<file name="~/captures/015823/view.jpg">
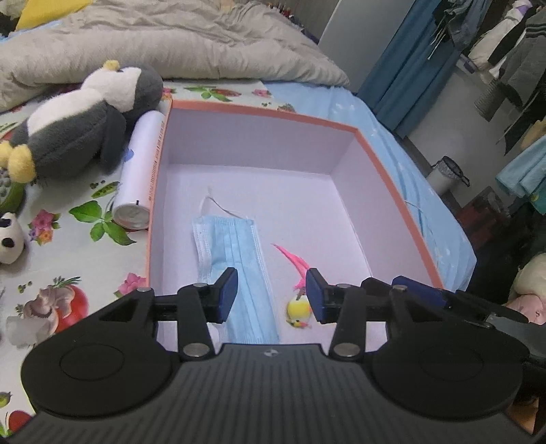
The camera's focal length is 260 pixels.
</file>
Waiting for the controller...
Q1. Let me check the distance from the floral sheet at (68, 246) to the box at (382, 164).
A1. Approx. 45.3 cm

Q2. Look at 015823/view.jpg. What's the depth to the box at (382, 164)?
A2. Approx. 35.0 cm

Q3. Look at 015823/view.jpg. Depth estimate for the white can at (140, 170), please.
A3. Approx. 29.3 cm

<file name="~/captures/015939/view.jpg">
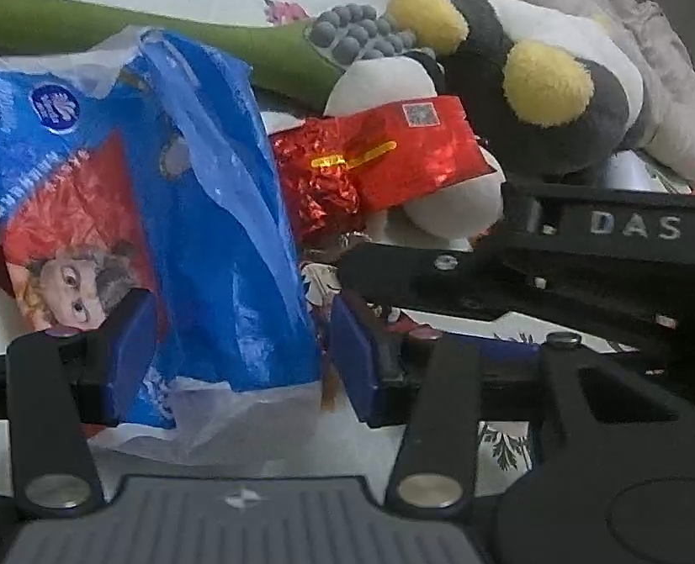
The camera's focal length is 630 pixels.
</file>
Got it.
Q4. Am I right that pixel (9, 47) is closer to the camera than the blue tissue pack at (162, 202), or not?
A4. No

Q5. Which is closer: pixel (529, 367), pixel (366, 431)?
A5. Pixel (529, 367)

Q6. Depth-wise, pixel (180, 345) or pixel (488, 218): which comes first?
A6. Pixel (180, 345)

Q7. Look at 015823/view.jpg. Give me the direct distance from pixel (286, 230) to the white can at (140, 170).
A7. Approx. 22.0 cm

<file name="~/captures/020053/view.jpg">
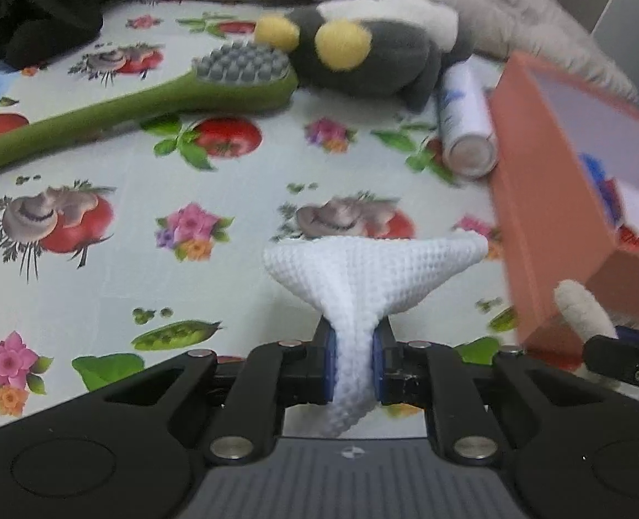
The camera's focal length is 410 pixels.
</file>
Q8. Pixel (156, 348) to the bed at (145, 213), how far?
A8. Approx. 11.5 cm

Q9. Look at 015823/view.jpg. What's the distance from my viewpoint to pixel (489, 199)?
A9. Approx. 112.3 cm

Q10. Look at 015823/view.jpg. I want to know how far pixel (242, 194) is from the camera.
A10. Approx. 38.8 cm

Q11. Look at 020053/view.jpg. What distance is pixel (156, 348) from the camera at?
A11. Approx. 23.8 cm

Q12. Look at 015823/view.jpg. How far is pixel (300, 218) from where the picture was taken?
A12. Approx. 39.5 cm

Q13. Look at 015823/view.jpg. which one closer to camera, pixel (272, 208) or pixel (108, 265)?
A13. Pixel (108, 265)

